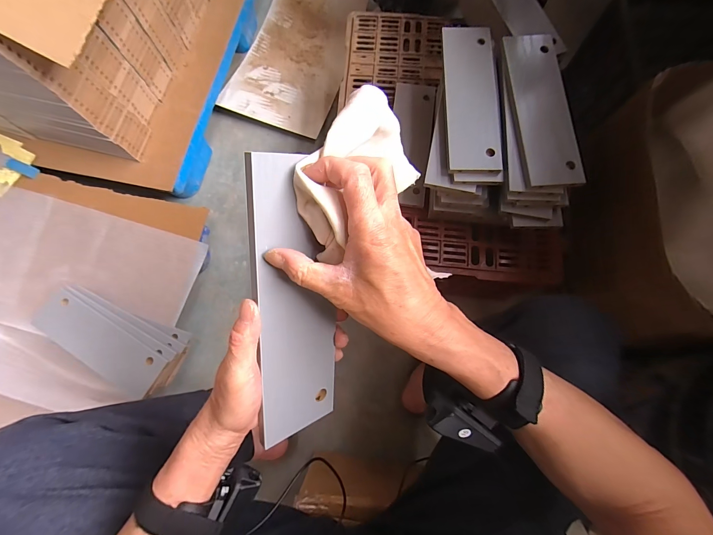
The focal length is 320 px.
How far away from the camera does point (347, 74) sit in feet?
2.227

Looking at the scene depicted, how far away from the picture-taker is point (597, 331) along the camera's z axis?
334 millimetres

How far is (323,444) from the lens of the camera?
73.1 centimetres

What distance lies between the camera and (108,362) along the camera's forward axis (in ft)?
1.951

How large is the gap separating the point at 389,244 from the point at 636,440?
0.822ft

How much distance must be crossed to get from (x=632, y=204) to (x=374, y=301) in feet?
1.649

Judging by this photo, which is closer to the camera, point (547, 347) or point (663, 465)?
point (663, 465)

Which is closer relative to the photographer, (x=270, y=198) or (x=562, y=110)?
(x=270, y=198)

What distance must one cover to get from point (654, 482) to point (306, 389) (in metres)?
0.288

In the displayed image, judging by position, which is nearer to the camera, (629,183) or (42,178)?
(629,183)

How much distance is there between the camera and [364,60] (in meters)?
0.686

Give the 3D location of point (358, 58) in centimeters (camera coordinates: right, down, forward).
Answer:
(0.3, -44.7, 68.7)

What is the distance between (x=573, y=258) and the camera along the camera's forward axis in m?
0.644

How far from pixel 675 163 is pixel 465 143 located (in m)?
0.340

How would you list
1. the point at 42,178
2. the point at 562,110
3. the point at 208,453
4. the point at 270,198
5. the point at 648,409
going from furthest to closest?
1. the point at 42,178
2. the point at 648,409
3. the point at 562,110
4. the point at 208,453
5. the point at 270,198

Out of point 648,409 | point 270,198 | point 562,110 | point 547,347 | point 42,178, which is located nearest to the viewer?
point 270,198

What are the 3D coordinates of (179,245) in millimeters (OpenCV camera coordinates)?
(-382, -48, 697)

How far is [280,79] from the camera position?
3.051 ft

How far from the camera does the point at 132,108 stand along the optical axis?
70.1 cm

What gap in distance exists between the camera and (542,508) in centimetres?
33.4

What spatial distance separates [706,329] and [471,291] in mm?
422

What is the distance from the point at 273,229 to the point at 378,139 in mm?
131

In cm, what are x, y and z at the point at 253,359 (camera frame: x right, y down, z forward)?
(-8.5, 7.5, 26.6)
